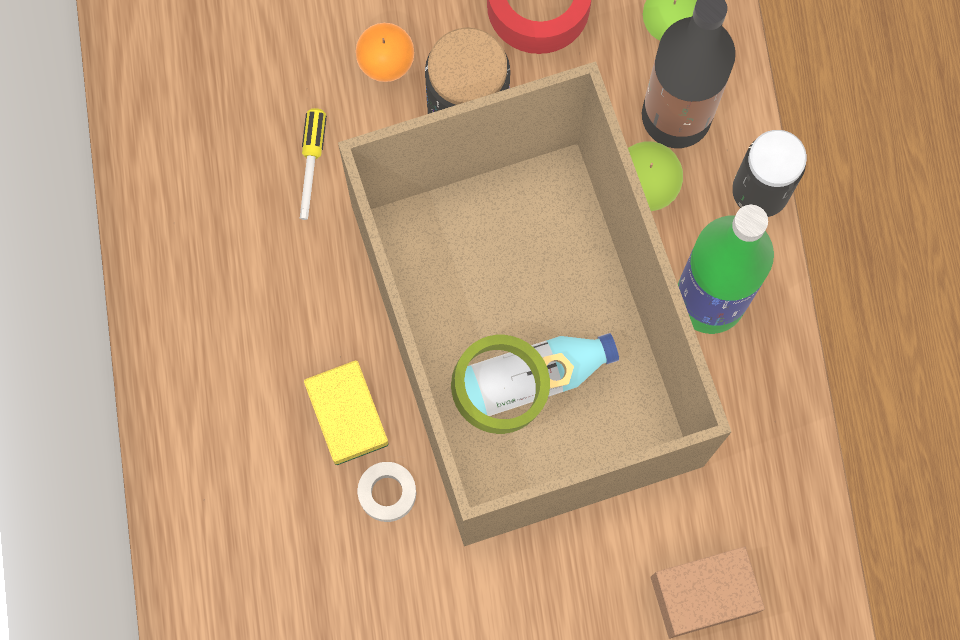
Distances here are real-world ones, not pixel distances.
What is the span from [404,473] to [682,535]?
0.292 metres

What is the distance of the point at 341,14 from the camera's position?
2.078m

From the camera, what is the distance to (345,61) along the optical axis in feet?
6.779

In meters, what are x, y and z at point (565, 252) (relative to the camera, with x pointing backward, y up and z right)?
(-2.017, 0.071, 0.090)

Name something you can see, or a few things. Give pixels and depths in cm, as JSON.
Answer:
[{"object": "jar", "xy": [770, 171], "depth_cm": 191.2}, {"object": "screwdriver", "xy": [311, 152], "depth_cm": 202.2}]

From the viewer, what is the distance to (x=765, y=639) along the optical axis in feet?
6.335

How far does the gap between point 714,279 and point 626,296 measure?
205mm

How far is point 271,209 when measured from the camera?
202.9cm

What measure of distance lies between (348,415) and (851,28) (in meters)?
1.325

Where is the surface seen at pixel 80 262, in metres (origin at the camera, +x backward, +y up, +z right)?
(-1.882, 0.057, -0.394)

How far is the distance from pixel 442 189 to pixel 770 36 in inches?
41.76

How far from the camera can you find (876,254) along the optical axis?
285.1 centimetres

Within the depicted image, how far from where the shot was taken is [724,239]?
1778 millimetres

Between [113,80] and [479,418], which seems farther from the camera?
[113,80]

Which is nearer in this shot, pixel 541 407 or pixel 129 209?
pixel 541 407

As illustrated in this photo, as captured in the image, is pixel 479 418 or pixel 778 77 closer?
pixel 479 418

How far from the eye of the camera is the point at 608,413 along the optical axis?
197.9 centimetres

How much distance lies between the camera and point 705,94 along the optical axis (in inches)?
74.11
